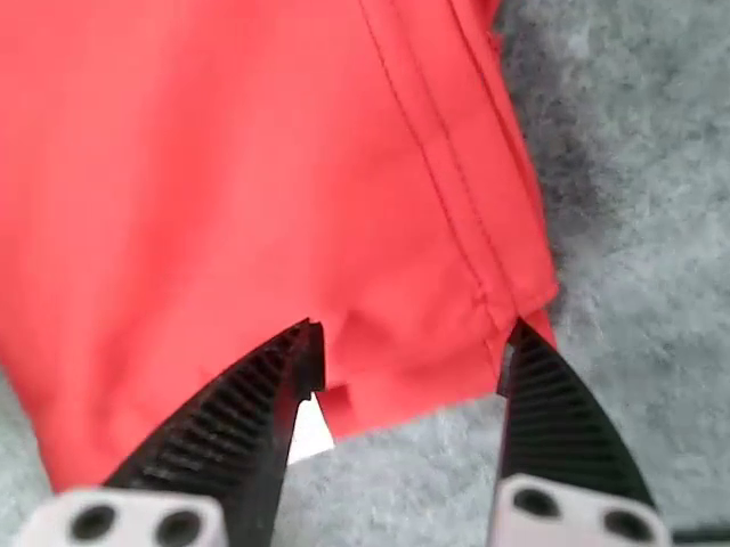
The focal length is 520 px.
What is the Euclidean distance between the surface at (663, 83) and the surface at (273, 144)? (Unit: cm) 9.4 cm.
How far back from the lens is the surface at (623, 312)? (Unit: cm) 13.9 cm.
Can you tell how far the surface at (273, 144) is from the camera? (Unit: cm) 13.3 cm.
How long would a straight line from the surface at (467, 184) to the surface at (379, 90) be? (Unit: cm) 3.0 cm.
